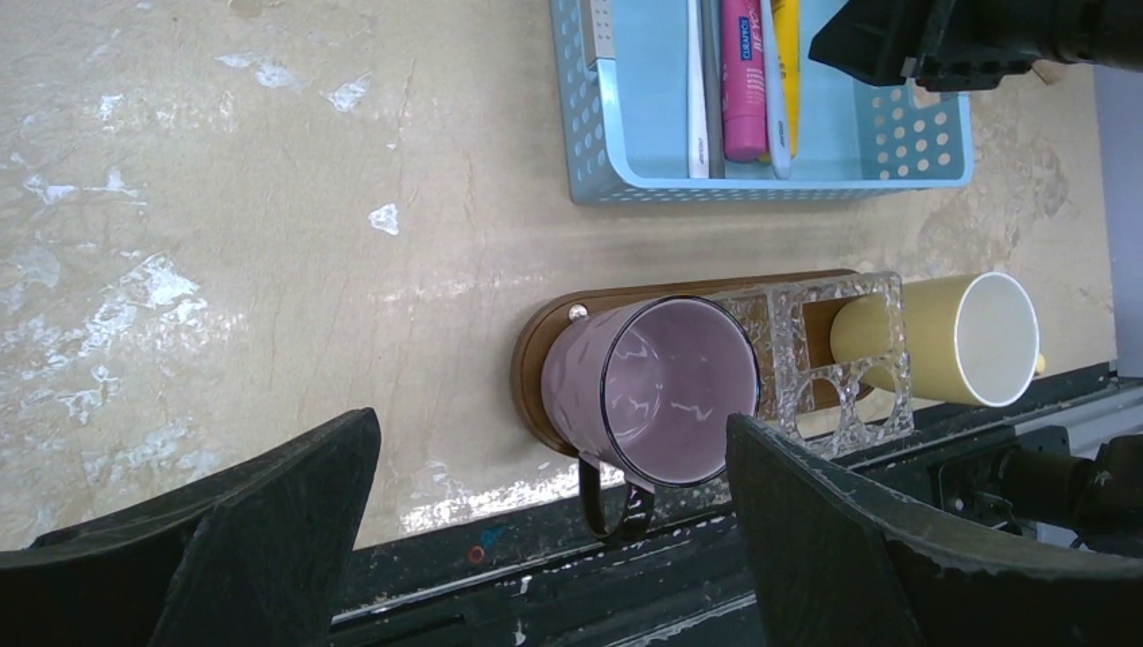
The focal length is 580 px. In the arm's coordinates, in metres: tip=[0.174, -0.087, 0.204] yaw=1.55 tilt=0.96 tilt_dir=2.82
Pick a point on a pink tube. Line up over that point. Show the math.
Pink tube: pixel (744, 77)
Going straight down, the gripper lands at: (423, 385)
Gap right in the image ≈ 0.205 m
Gap up in the image ≈ 0.210 m
Image right, in the arm's axes = (cos(yaw), sin(yaw)) = (cos(1.55), sin(1.55)) = (0.021, 1.000)
Image up, in the arm's axes = (-sin(yaw), cos(yaw)) = (-1.000, 0.021)
Move = gap right × image right + gap up × image up = 0.205 × (0.021, 1.000) + 0.210 × (-1.000, 0.021) = (-0.206, 0.209) m
New position = tip + move = (0.174, -0.087) + (-0.206, 0.209) = (-0.032, 0.122) m
Distance to move = √((-0.206)² + 0.209²) = 0.293 m
Lined up before moving (within 0.02 m)? 0.293 ≥ 0.02, so no
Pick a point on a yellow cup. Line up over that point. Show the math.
Yellow cup: pixel (994, 347)
Going straight down, the gripper lands at: (423, 385)
Gap right in the image ≈ 0.343 m
Gap up in the image ≈ 0.026 m
Image right, in the arm's axes = (cos(yaw), sin(yaw)) = (cos(1.55), sin(1.55)) = (0.021, 1.000)
Image up, in the arm's axes = (-sin(yaw), cos(yaw)) = (-1.000, 0.021)
Move = gap right × image right + gap up × image up = 0.343 × (0.021, 1.000) + 0.026 × (-1.000, 0.021) = (-0.019, 0.344) m
New position = tip + move = (0.174, -0.087) + (-0.019, 0.344) = (0.155, 0.257) m
Distance to move = √((-0.019)² + 0.344²) = 0.345 m
Lined up before moving (within 0.02 m)? 0.345 ≥ 0.02, so no
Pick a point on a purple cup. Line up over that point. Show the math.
Purple cup: pixel (649, 378)
Going straight down, the gripper lands at: (423, 385)
Gap right in the image ≈ 0.127 m
Gap up in the image ≈ 0.005 m
Image right, in the arm's axes = (cos(yaw), sin(yaw)) = (cos(1.55), sin(1.55)) = (0.021, 1.000)
Image up, in the arm's axes = (-sin(yaw), cos(yaw)) = (-1.000, 0.021)
Move = gap right × image right + gap up × image up = 0.127 × (0.021, 1.000) + 0.005 × (-1.000, 0.021) = (-0.002, 0.127) m
New position = tip + move = (0.174, -0.087) + (-0.002, 0.127) = (0.172, 0.040) m
Distance to move = √((-0.002)² + 0.127²) = 0.127 m
Lined up before moving (within 0.02 m)? 0.127 ≥ 0.02, so no
